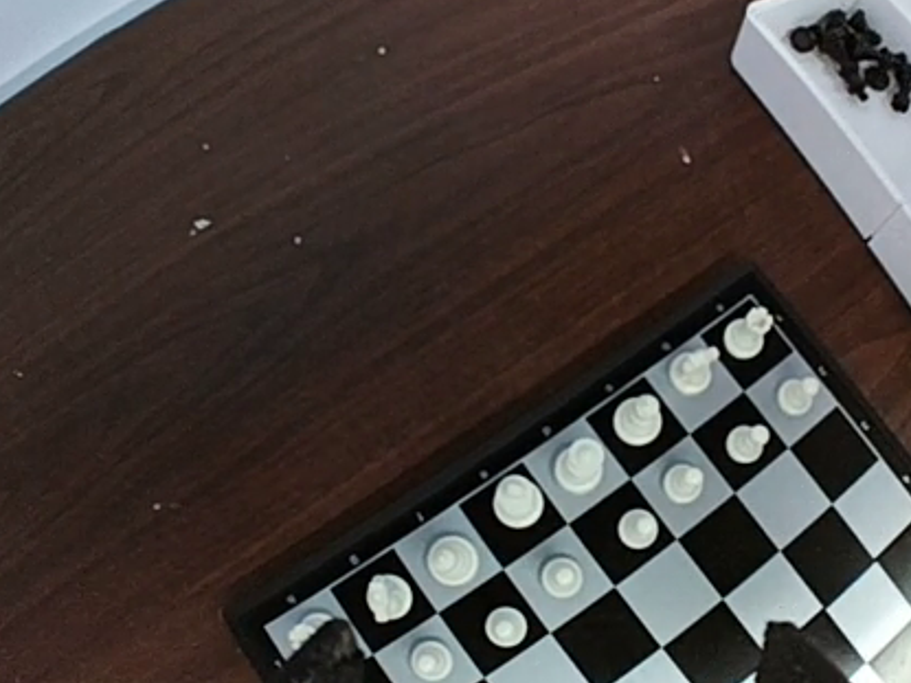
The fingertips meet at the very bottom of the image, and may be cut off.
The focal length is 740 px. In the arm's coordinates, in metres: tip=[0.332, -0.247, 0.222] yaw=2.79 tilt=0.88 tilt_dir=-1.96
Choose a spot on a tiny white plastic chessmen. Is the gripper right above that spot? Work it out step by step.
Tiny white plastic chessmen: pixel (582, 466)
Spot straight below the gripper: (539, 631)
Error right in the picture ≈ 0.016 m
Error up in the picture ≈ 0.066 m
Picture right, in the arm's axes = (cos(yaw), sin(yaw)) = (cos(2.79), sin(2.79)) = (-0.939, 0.344)
Picture up, in the arm's axes = (-sin(yaw), cos(yaw)) = (-0.344, -0.939)
Move = error right × picture right + error up × picture up = 0.016 × (-0.939, 0.344) + 0.066 × (-0.344, -0.939) = (-0.038, -0.056) m
Goal = tip + move = (0.332, -0.247) + (-0.038, -0.056) = (0.294, -0.303) m
Length of the move = √((-0.038)² + (-0.056)²) = 0.068 m
Lined up (within 0.02 m)? 0.068 ≥ 0.02, so no
